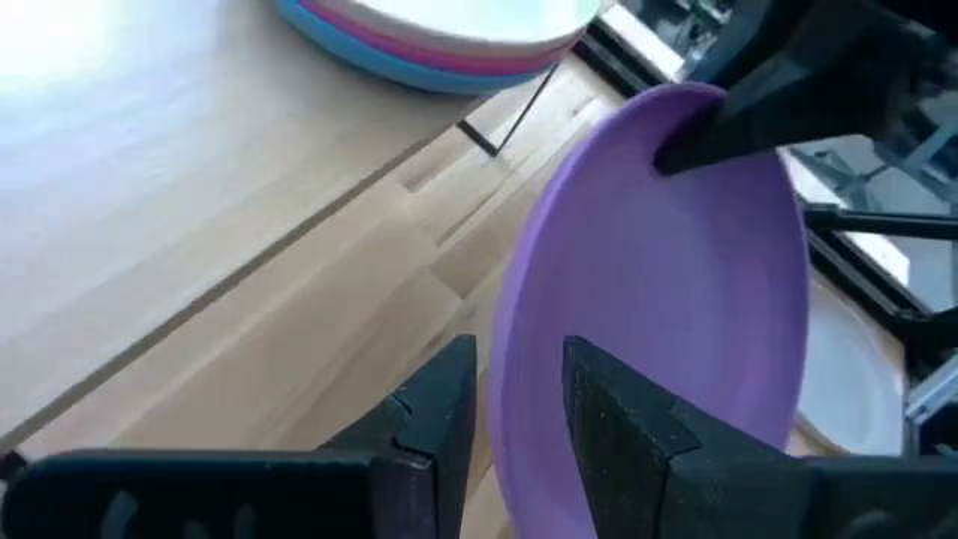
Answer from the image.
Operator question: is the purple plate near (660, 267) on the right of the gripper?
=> Yes.
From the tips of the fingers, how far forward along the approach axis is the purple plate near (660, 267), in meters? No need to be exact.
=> Approx. 0.11 meters.
